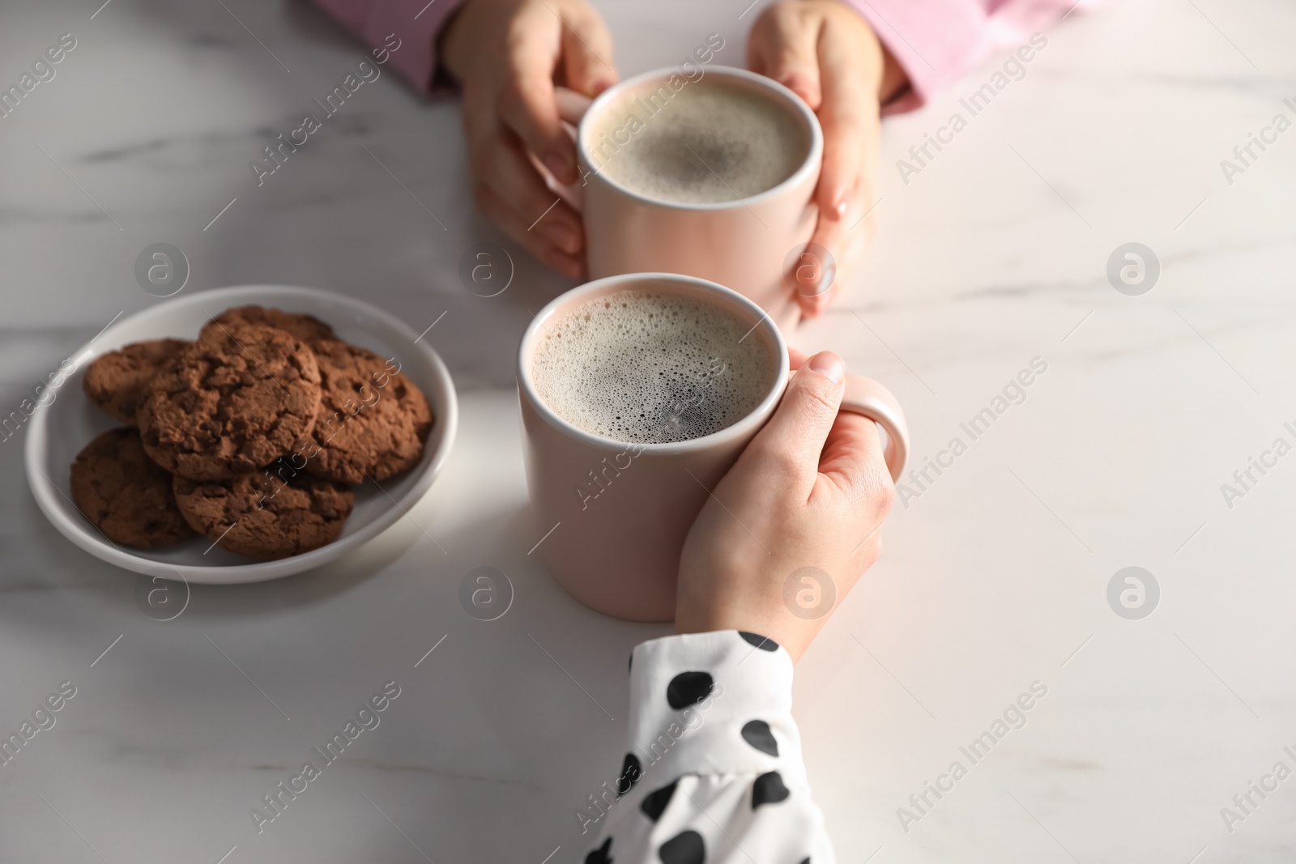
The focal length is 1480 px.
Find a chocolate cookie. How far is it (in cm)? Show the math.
Location: (267, 511)
Endpoints: (181, 508), (350, 513)
Size in pixels = √((350 − 181)² + (513 − 508)²) = 169 px
Real size ≈ 5.8 cm
Depth = focal length × real size ÷ size in pixels = 1480 × 5.8 ÷ 169 = 50.8 cm
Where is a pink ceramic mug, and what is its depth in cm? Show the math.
Location: (650, 483)
Endpoints: (541, 553), (786, 355)
Size in pixels = √((786 − 541)² + (553 − 355)²) = 315 px
Real size ≈ 10.2 cm
Depth = focal length × real size ÷ size in pixels = 1480 × 10.2 ÷ 315 = 47.9 cm
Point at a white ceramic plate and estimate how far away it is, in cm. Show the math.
Location: (185, 324)
Endpoints: (30, 468), (454, 390)
Size in pixels = √((454 − 30)² + (468 − 390)²) = 431 px
Real size ≈ 15.8 cm
Depth = focal length × real size ÷ size in pixels = 1480 × 15.8 ÷ 431 = 54.3 cm
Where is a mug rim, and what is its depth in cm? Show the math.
Location: (658, 446)
Endpoints: (517, 360), (787, 368)
Size in pixels = √((787 − 517)² + (368 − 360)²) = 270 px
Real size ≈ 8.7 cm
Depth = focal length × real size ÷ size in pixels = 1480 × 8.7 ÷ 270 = 47.7 cm
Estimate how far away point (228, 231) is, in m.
0.655
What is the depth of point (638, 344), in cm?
50.7
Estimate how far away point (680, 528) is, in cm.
47.9
